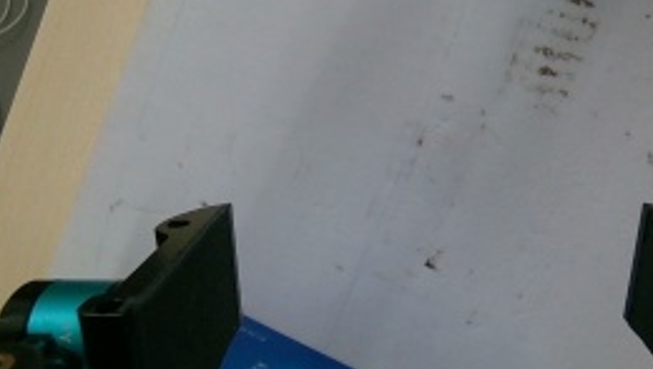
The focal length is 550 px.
Looking through the camera, the point at 179,84 is about 0.383 meters away.
The point at 74,244 appears at a camera distance of 0.400 meters.
The camera sees the point at 18,11 at a depth of 1.267 meters.
